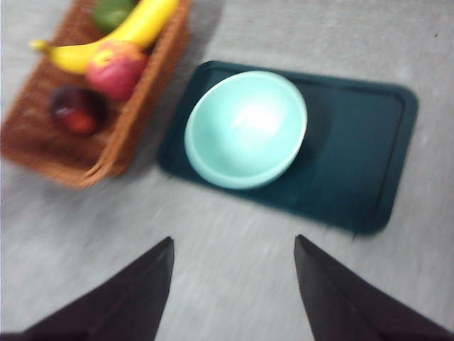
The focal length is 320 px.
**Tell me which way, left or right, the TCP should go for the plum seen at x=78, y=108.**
left

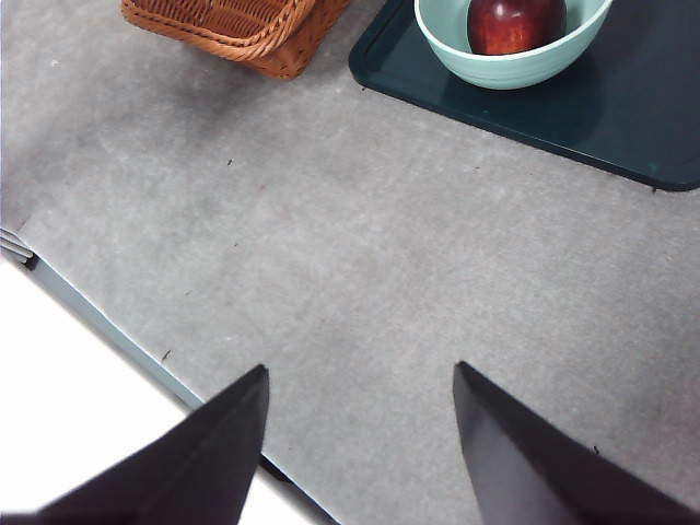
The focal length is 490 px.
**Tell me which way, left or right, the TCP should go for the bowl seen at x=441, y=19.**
right

